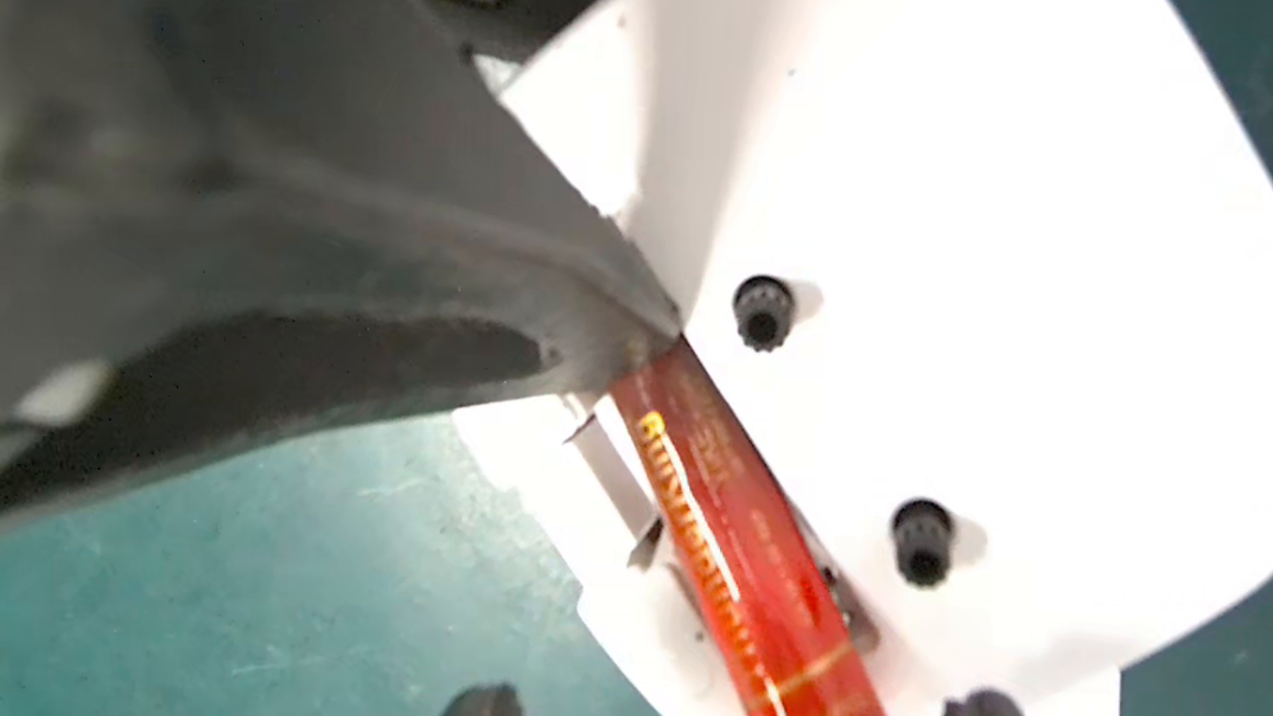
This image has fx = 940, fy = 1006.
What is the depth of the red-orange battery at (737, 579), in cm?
11.0
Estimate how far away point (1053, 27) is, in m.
0.10
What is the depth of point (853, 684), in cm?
10.9
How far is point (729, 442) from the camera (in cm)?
11.0
